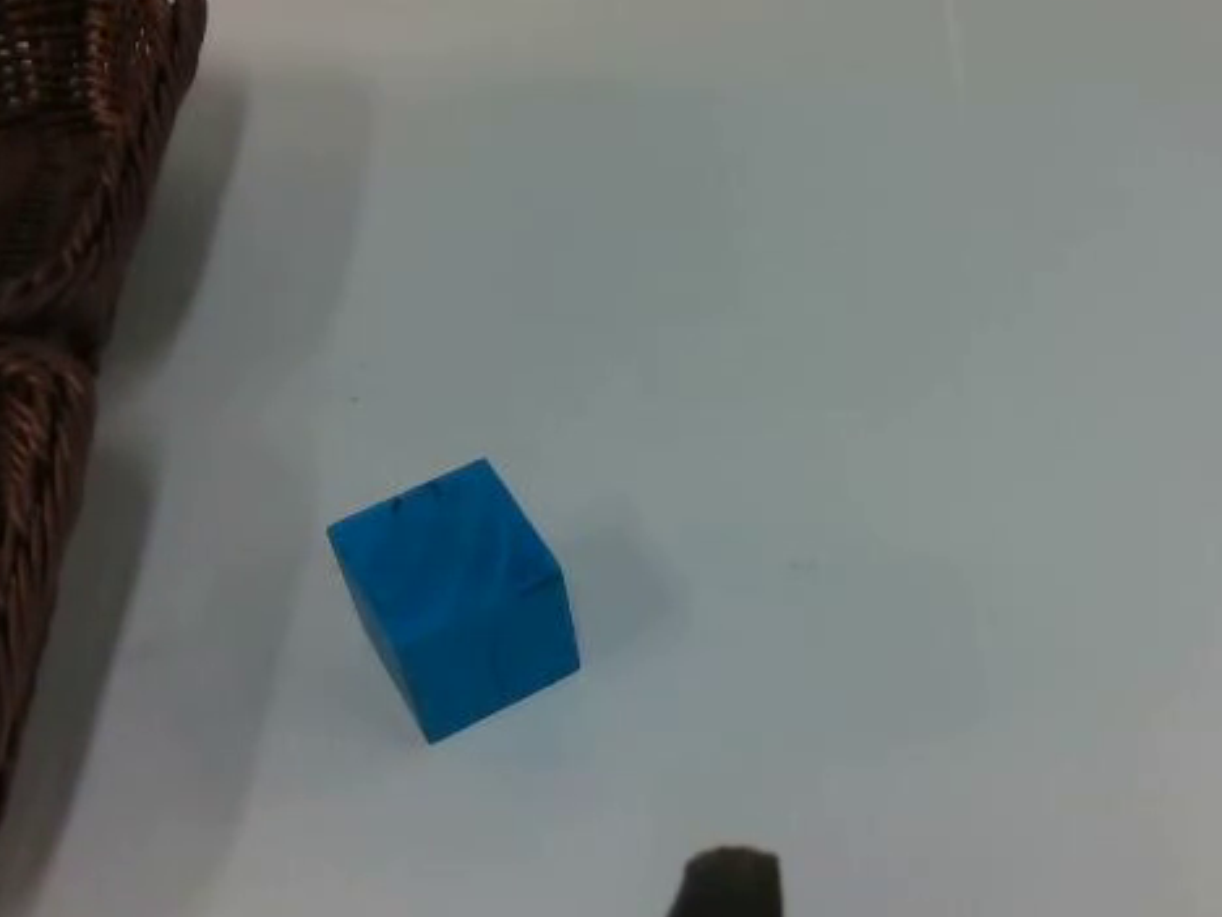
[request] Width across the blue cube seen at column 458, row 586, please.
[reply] about 5.2 centimeters
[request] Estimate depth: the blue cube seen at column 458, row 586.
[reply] about 42.6 centimeters
